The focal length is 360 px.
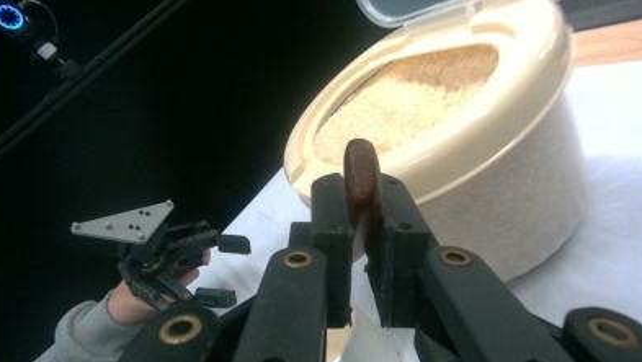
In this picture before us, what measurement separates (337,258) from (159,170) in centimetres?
114.5

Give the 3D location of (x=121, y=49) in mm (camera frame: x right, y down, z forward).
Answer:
(-568, -375, 1011)

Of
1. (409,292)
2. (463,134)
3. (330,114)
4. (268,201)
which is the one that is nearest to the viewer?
(409,292)

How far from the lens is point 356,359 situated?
0.739 feet

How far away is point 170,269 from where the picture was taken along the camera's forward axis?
15.42 inches

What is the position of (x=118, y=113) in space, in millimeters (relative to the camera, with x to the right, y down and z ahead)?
(-587, -197, 1029)

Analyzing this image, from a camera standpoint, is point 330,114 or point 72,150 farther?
point 72,150

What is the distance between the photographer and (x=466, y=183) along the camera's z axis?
186mm

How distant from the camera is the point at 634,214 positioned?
0.769 ft

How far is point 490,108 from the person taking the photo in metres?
0.166

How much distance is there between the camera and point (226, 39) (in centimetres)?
115.3

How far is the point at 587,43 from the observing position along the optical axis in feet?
1.329

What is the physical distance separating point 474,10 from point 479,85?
0.166 ft

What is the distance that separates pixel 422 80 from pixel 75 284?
1166mm

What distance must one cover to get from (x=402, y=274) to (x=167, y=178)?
1156 millimetres

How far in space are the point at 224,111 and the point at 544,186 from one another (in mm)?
1102

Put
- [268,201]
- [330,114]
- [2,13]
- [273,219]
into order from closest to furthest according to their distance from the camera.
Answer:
[330,114], [273,219], [268,201], [2,13]

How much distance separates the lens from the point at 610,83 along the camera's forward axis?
32.1cm

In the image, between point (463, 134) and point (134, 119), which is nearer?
point (463, 134)

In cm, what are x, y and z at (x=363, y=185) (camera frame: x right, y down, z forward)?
(1.0, 0.1, 8.6)

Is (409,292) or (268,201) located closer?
(409,292)

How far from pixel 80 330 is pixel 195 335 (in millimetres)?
466

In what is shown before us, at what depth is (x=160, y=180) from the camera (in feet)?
3.644
